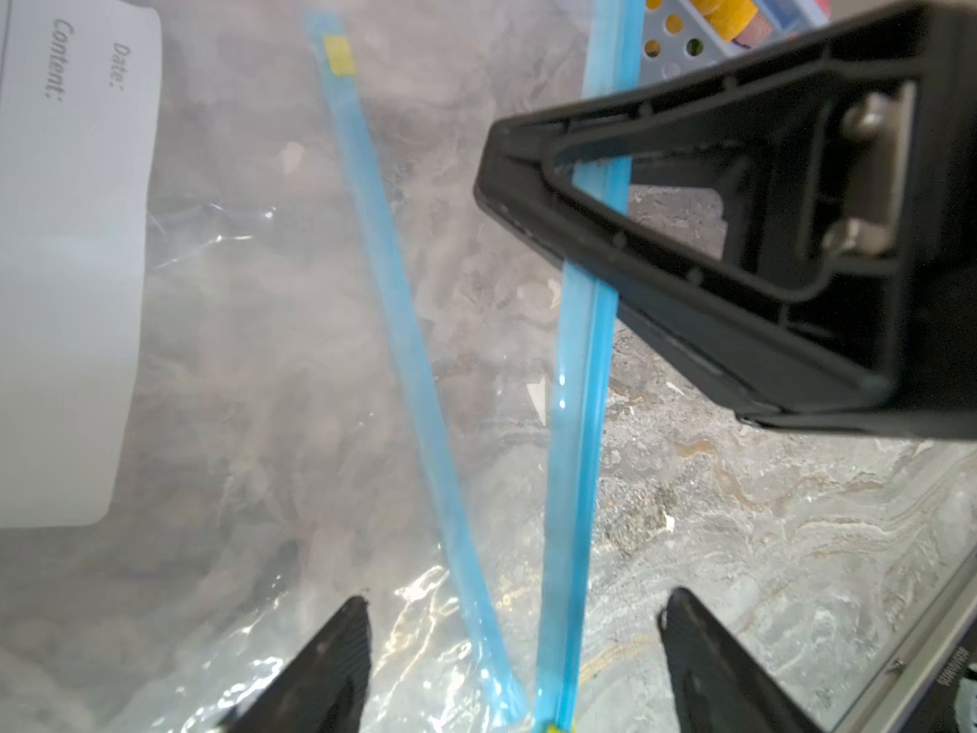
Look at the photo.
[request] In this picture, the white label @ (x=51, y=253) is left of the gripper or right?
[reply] Left.
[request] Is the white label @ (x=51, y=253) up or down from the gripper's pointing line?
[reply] Up.
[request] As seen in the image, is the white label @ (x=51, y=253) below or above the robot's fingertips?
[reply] Above.
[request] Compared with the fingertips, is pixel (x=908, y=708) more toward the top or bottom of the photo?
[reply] Bottom.
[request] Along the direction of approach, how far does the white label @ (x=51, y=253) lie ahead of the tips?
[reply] Around 2.4in.
